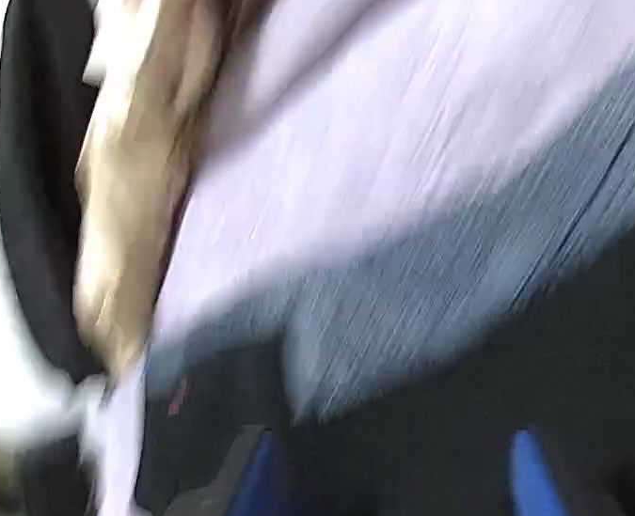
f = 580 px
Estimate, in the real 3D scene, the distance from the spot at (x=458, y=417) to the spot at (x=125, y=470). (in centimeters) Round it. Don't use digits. forty-eight centimetres
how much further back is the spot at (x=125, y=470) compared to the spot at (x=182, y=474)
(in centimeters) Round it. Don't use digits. fourteen centimetres
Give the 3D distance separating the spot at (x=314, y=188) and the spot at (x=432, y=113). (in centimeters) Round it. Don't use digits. eleven centimetres
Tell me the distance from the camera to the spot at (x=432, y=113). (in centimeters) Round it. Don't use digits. twenty-nine centimetres
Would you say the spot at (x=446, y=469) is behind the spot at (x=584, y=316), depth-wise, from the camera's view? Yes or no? yes
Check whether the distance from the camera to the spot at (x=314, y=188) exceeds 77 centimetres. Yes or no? no
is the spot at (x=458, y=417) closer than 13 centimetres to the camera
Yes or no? no
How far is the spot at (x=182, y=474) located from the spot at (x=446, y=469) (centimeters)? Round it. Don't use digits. twenty-nine centimetres
